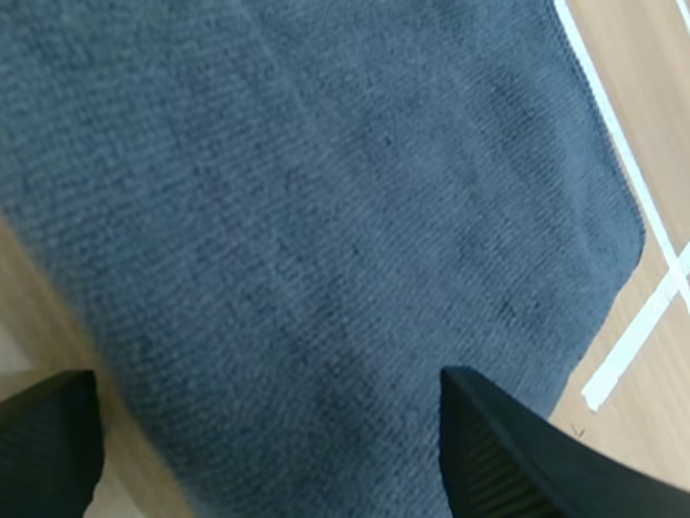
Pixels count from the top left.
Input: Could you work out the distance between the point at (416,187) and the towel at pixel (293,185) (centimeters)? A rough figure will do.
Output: 5 centimeters
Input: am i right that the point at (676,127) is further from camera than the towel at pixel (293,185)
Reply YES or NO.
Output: YES
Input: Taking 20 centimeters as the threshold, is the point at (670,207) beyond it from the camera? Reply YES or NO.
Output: YES
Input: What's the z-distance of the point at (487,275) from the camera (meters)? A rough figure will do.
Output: 0.19 meters
